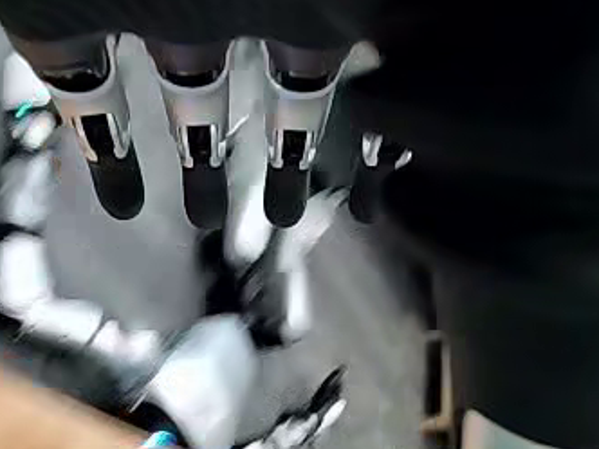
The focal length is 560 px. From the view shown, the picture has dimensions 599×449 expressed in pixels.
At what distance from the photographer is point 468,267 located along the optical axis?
7.0cm

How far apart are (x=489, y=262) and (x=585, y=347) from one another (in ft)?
0.05

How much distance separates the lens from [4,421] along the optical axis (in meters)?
0.22

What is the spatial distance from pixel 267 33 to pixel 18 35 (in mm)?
43

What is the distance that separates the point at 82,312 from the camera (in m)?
0.72

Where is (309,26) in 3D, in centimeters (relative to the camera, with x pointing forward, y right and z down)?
(8.0, 0.1, -2.5)

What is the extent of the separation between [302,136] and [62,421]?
0.17 m

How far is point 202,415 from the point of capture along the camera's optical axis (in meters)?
0.75

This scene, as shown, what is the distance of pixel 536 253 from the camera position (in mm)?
65

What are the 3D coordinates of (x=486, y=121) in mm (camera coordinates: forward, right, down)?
(61, 19, -10)

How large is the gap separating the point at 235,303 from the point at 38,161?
395 millimetres

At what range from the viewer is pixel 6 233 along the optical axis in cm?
69.7

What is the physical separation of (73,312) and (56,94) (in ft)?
2.08

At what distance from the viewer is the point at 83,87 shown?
0.13 metres

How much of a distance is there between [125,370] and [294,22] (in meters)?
0.75

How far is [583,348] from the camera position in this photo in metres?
0.07

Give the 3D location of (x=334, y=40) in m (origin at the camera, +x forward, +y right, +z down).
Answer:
(0.085, 0.005, -0.025)

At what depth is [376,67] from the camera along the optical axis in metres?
0.07
